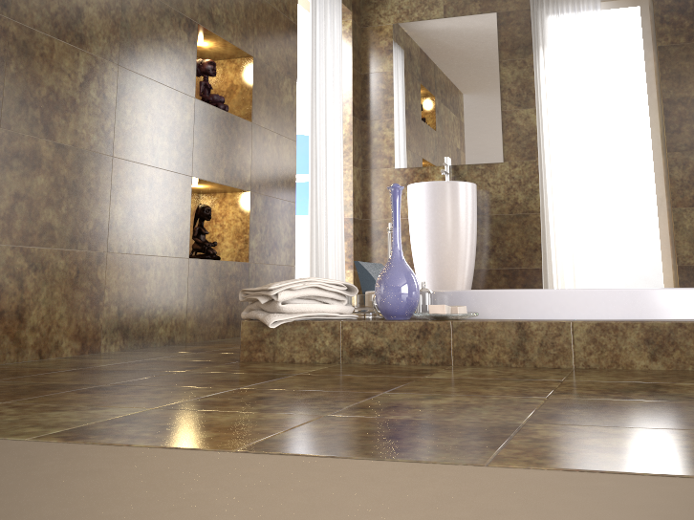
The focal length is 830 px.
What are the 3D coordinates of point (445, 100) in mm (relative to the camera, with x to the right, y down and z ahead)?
(698, -1114, 5722)

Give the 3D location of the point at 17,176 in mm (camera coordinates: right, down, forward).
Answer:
(-1047, -267, 2645)

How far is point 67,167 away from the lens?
2871 mm

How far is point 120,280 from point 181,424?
1907mm

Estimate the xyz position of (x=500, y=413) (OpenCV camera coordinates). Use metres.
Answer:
(0.26, 0.25, 1.47)

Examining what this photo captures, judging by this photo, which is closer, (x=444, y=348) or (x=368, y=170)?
(x=444, y=348)

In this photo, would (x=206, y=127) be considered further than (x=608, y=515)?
Yes

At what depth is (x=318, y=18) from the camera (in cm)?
504

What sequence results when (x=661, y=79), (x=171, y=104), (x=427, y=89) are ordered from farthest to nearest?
(x=427, y=89)
(x=661, y=79)
(x=171, y=104)

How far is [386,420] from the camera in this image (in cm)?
141

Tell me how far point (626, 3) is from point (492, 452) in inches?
199

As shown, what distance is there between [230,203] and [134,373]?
2.05 meters

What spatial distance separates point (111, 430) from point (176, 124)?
2386 mm

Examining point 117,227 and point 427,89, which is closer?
point 117,227

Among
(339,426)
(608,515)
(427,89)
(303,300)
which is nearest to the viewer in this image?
(608,515)

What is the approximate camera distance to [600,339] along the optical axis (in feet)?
7.49

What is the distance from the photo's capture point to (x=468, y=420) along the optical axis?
1.40 meters

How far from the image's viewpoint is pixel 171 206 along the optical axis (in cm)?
351

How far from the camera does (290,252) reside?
4.69m

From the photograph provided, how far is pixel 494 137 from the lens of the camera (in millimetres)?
5598

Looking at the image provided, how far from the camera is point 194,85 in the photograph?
3.68 m

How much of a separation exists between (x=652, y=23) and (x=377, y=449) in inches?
199

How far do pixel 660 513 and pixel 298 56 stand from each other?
17.5ft
